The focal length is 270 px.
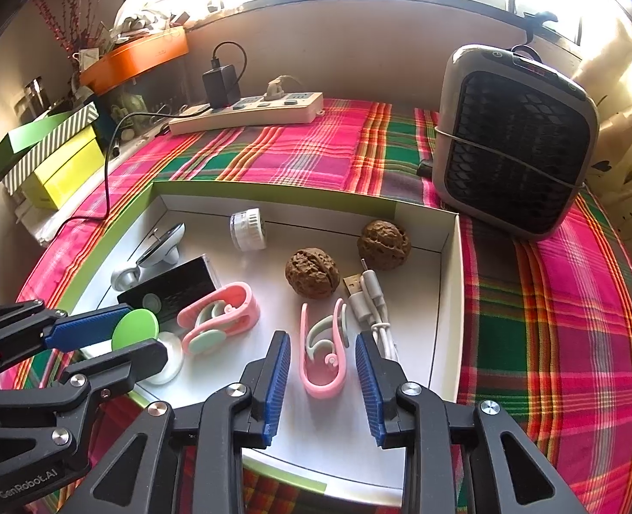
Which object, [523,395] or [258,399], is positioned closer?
[258,399]

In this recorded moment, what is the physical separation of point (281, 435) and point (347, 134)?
0.973ft

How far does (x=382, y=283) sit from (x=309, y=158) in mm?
158

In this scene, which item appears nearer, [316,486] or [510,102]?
[316,486]

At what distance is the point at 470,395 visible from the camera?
0.342 ft

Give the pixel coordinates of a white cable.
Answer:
(373,311)

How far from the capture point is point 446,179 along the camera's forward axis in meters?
0.17

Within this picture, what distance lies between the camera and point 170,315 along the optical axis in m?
0.14

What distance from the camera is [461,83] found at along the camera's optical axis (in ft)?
0.39

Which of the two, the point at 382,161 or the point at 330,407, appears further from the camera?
the point at 382,161

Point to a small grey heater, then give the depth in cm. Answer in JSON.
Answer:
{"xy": [511, 142], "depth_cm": 12.1}

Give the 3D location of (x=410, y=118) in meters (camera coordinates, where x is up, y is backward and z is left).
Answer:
(0.195, -0.320, -0.130)

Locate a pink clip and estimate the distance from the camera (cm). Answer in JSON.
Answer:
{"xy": [323, 363], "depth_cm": 11.8}

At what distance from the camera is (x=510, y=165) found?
0.13m

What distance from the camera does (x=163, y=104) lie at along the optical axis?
0.45 meters

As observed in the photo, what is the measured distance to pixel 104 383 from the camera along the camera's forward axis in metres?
0.07

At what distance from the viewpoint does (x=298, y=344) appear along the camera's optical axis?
0.13 metres

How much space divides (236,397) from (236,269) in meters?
0.10

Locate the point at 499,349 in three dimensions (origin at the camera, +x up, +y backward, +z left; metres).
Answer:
(-0.051, -0.116, -0.103)

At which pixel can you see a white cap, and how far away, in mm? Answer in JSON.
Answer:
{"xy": [247, 229], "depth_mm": 156}

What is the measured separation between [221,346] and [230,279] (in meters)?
0.04
